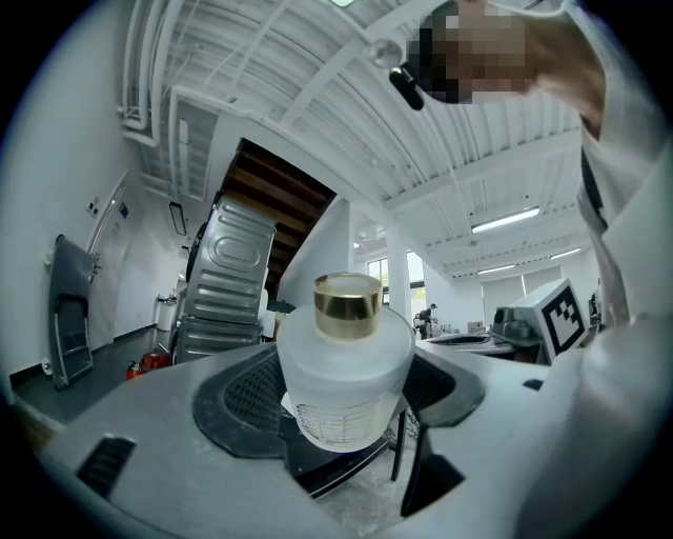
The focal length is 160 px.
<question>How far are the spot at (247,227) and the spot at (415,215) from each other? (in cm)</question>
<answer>241.7 cm</answer>
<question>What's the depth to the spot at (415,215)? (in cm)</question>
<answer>238.7 cm</answer>
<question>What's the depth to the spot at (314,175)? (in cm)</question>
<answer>150.7 cm</answer>
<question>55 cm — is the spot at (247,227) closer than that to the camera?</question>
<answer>no</answer>
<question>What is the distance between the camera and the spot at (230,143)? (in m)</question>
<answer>1.070 m</answer>
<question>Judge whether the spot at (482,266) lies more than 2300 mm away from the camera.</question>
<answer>yes</answer>
